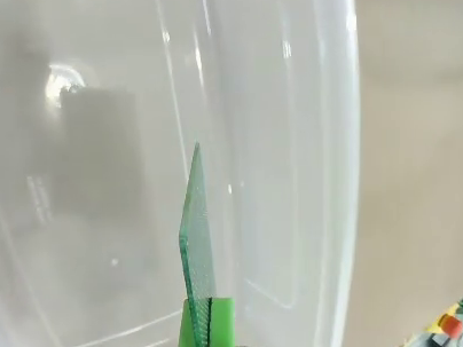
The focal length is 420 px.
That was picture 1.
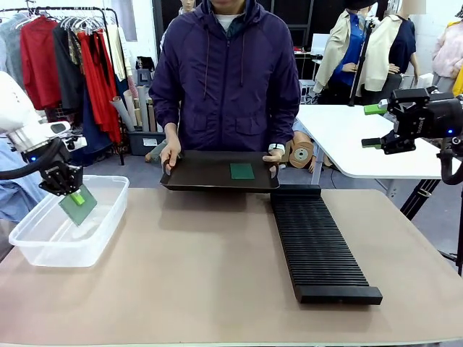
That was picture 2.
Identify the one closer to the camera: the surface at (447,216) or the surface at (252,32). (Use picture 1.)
the surface at (252,32)

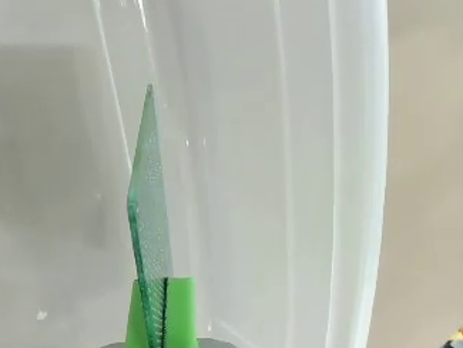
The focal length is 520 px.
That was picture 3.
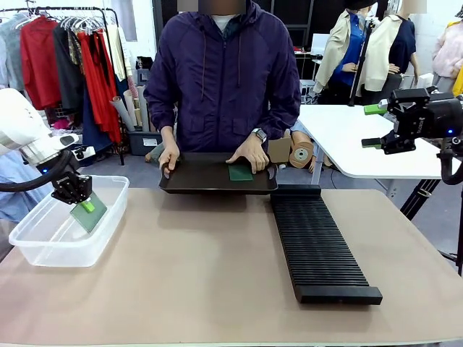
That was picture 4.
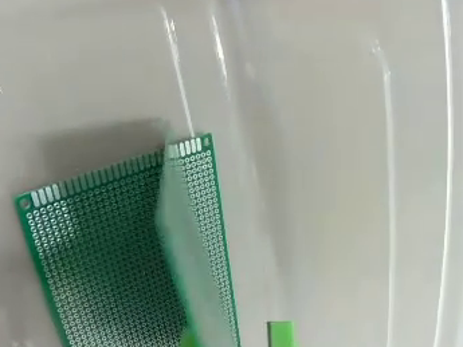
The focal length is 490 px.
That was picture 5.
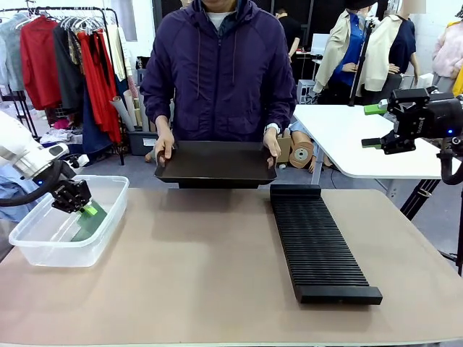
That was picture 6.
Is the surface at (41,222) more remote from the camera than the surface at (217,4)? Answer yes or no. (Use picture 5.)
no

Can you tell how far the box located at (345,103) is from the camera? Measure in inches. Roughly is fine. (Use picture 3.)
~6 inches

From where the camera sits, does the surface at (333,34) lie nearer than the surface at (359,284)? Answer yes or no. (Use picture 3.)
yes

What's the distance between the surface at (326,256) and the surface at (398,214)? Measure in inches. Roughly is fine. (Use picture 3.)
~8 inches

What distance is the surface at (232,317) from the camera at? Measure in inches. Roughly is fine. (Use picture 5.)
~9 inches

